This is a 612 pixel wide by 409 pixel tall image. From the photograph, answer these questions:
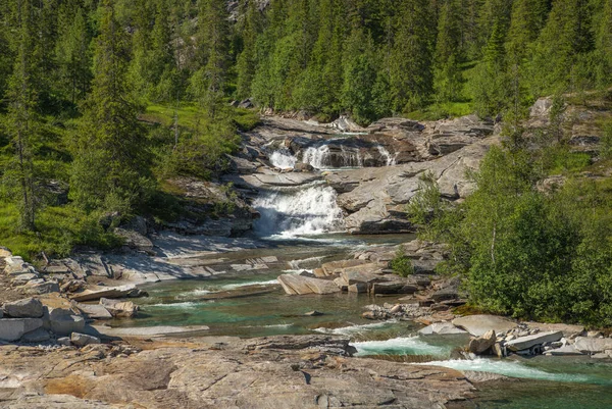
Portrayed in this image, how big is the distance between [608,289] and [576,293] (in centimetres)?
138

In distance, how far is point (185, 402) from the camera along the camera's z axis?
17.0m

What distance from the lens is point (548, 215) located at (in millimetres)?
32062

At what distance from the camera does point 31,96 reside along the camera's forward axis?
68.8 meters

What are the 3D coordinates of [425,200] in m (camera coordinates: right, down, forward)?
(7.99, -0.27, 40.78)

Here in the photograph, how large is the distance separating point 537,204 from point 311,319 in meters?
13.3

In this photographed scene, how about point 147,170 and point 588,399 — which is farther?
point 147,170

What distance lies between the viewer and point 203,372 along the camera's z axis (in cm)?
1877

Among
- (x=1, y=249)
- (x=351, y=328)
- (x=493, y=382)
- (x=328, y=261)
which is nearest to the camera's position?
(x=493, y=382)

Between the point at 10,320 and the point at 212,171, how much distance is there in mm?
48064

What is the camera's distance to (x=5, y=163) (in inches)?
2051

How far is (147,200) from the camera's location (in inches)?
2188

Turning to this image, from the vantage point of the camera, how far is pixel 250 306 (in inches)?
1344

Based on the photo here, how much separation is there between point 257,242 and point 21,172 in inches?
809

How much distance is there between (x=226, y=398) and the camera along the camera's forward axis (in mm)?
17328

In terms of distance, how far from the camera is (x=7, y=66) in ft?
239

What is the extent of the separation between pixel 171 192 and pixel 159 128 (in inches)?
775

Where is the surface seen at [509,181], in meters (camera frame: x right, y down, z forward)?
(12.49, -1.44, 37.53)

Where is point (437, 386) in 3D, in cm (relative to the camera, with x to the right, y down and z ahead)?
(443, 614, 2069)

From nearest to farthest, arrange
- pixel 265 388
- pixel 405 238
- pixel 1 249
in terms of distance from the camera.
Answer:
pixel 265 388 < pixel 1 249 < pixel 405 238

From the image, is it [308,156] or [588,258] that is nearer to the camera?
[588,258]

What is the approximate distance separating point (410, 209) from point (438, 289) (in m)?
6.76

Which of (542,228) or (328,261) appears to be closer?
(542,228)
